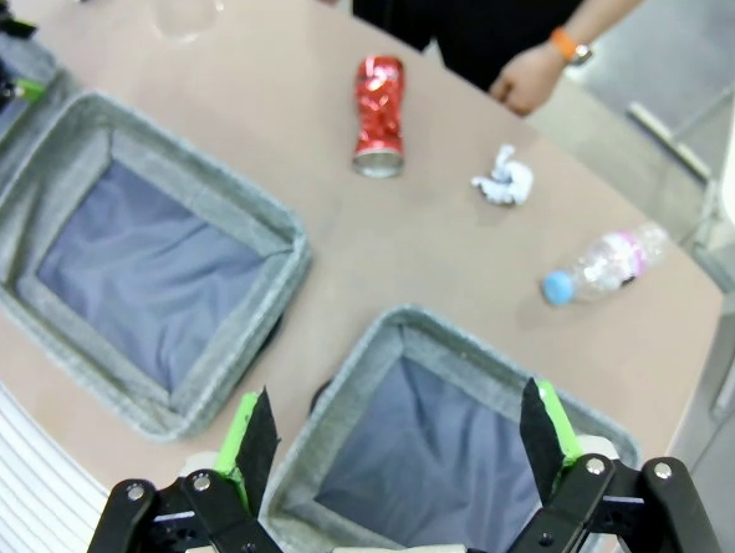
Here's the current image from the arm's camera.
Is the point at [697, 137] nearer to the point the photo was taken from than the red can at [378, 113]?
no
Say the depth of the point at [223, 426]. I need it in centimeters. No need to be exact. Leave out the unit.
39
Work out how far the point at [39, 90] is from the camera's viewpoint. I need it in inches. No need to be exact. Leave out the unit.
14
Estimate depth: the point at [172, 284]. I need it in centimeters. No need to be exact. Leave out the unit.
41
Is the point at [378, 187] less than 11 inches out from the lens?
no
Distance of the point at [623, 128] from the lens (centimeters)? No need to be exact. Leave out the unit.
162
